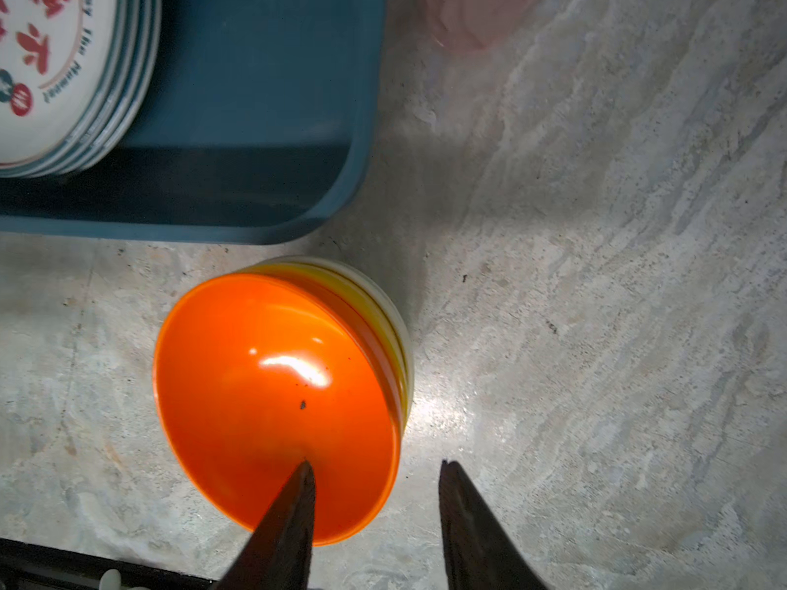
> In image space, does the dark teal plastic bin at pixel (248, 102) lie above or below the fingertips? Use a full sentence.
The dark teal plastic bin at pixel (248, 102) appears above the fingertips in the picture.
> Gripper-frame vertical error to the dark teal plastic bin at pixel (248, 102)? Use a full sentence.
For the arm to point straight at the dark teal plastic bin at pixel (248, 102), its up/down shift in the gripper's own frame is 9 centimetres up.
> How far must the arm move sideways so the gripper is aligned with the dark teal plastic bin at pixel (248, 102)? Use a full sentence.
The left/right displacement of the dark teal plastic bin at pixel (248, 102) relative to the tool tip is 8 centimetres left.
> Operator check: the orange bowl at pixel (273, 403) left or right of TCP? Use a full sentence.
With respect to the fingers, the orange bowl at pixel (273, 403) is located on the left.
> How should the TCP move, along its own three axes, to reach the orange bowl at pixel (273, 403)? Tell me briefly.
Shift 5 centimetres left, 3 centimetres down and 6 centimetres forward.
